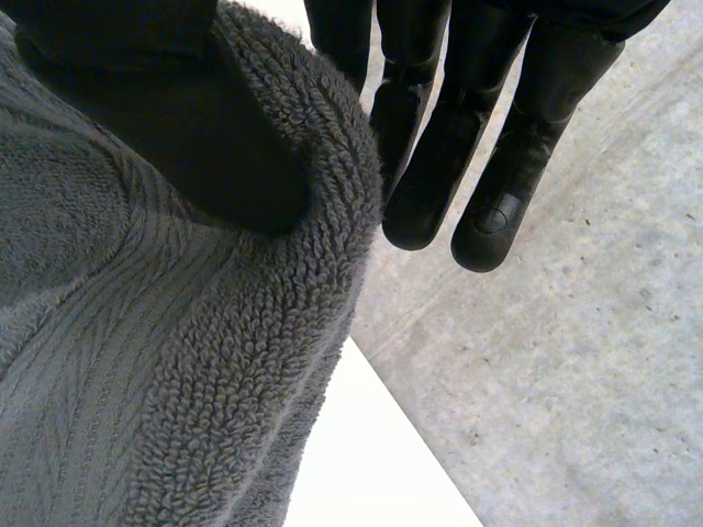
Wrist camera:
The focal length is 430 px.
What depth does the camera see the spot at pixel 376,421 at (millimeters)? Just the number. 653
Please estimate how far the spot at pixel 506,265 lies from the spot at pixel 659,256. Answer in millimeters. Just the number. 206
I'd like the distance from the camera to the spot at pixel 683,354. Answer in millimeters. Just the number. 568
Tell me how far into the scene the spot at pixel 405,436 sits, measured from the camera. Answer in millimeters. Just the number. 682
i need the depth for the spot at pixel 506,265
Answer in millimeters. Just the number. 703
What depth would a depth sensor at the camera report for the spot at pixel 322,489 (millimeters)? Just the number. 465
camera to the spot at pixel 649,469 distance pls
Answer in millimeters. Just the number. 565
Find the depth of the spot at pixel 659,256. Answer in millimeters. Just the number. 600
